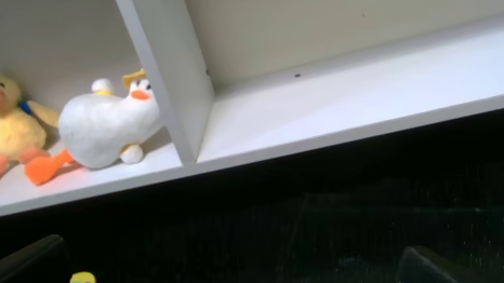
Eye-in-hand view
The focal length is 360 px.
The sideways correction needed to align the end effector with the yellow duck plush is 0.279m left.
